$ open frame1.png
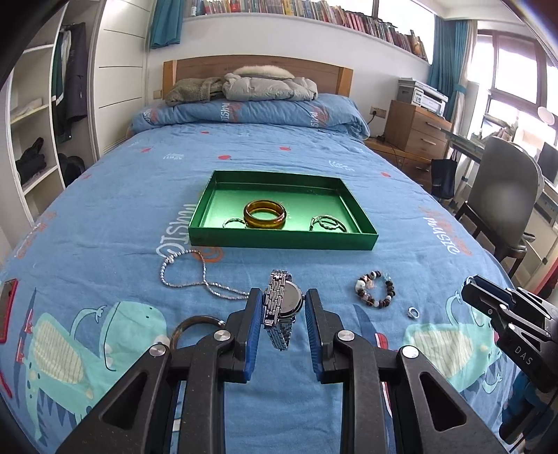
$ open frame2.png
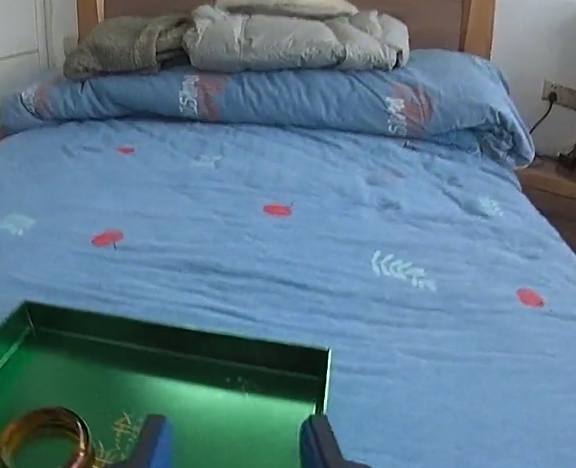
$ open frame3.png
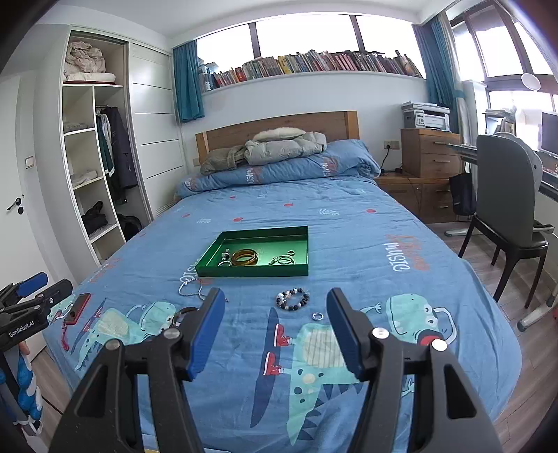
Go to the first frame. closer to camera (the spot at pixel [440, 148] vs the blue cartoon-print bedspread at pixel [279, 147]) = the blue cartoon-print bedspread at pixel [279, 147]
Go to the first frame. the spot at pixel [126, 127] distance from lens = 118.8cm
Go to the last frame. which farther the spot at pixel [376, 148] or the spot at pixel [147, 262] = the spot at pixel [376, 148]
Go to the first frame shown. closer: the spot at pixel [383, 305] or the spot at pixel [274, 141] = the spot at pixel [383, 305]
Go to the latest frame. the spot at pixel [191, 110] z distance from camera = 177.2cm
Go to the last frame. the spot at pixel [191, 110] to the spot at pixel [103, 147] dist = 98.8cm
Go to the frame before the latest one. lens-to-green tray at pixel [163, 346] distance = 38.1cm
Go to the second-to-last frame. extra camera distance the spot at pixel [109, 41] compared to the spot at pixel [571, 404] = 79.8cm
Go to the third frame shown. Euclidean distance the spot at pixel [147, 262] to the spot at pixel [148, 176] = 121.7cm
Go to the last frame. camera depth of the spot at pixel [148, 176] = 154.8cm
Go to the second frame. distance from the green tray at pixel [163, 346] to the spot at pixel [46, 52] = 186.2cm
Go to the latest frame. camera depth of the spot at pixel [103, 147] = 112.2cm
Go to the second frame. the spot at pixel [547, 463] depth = 29.7cm
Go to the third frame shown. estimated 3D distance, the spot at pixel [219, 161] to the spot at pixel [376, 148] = 144.8cm
